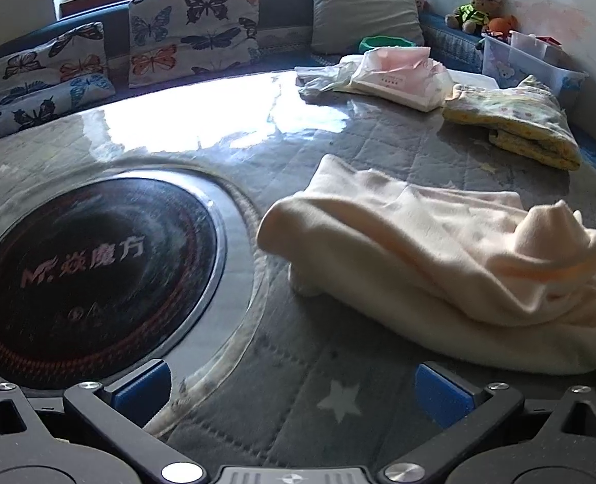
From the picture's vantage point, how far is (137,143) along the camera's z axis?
401 millimetres

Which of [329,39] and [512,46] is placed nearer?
[512,46]

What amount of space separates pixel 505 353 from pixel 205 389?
0.176 metres

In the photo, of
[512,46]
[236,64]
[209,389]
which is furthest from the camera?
[236,64]

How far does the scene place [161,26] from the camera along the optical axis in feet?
4.748

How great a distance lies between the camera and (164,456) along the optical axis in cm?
6.0

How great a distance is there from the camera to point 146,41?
1460mm

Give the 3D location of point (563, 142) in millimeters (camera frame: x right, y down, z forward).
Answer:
(313, -124, 363)

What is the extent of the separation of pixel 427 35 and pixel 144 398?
2143 mm

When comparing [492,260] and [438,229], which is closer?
[492,260]

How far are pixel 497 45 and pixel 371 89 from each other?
1.263 meters

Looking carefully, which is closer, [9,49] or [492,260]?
[492,260]

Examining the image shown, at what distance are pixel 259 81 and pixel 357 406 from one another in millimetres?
484

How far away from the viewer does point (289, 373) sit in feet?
0.667

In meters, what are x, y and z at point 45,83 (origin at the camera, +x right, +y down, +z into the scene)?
(-1.102, -0.726, 1.318)

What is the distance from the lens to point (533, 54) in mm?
1179

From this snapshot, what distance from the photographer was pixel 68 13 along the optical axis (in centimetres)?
151.4

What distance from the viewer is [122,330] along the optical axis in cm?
22.4

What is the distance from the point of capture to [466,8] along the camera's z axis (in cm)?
157.3

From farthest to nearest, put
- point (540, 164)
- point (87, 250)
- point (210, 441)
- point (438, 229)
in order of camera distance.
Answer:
point (540, 164), point (87, 250), point (438, 229), point (210, 441)

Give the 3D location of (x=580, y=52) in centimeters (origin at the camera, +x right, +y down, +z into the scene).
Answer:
(120.1, -84.2, 115.0)

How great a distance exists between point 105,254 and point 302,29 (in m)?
1.843

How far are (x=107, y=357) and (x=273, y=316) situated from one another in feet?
0.356
